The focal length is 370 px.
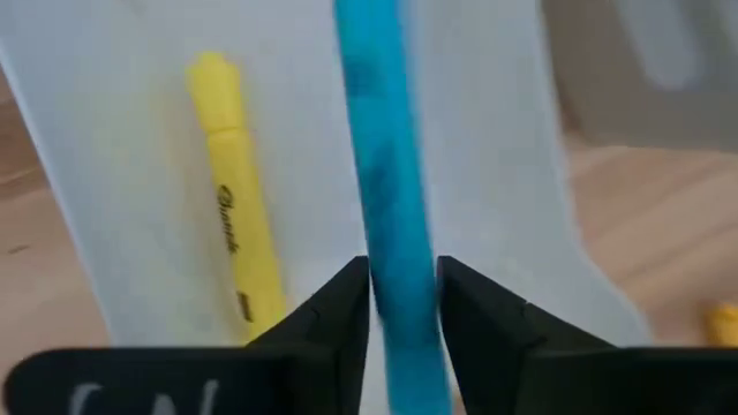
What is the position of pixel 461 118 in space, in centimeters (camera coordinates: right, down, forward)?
(4.2, -4.3, 17.4)

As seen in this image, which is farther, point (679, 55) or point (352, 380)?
point (679, 55)

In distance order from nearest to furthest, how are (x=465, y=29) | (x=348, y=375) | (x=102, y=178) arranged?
1. (x=348, y=375)
2. (x=102, y=178)
3. (x=465, y=29)

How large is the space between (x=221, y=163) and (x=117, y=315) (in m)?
0.08

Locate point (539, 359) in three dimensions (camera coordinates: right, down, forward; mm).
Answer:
(25, 22, 54)

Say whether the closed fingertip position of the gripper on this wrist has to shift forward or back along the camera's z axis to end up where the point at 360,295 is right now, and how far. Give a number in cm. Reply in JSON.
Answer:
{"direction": "back", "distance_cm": 3.0}

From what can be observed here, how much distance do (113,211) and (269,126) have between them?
2.75 inches

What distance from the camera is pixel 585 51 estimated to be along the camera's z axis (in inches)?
6.21

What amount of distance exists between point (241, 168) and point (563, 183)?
156mm

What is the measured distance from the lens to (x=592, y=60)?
0.516ft

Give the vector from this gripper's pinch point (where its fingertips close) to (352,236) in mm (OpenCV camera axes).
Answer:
(-19, -7, 58)

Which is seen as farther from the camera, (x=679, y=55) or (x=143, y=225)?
(x=143, y=225)

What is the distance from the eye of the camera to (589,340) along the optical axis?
0.198ft

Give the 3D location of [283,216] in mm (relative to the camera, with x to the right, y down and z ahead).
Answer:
(-38, 2, 159)

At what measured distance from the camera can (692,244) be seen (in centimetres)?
21.3

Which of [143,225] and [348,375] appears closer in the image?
[348,375]

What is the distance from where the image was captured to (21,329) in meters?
0.15

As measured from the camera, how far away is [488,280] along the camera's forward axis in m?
0.09

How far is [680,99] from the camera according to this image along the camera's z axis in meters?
0.13

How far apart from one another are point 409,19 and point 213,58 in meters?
0.08

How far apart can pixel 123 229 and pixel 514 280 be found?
7.10 inches

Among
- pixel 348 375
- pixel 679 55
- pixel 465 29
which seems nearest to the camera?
pixel 348 375

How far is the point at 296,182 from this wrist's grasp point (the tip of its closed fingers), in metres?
0.07

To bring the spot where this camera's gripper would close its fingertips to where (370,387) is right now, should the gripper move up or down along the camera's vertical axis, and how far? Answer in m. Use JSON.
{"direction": "down", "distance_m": 0.067}

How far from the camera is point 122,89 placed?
141mm

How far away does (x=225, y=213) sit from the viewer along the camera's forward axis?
14.0 cm

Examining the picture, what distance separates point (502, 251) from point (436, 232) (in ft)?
0.12
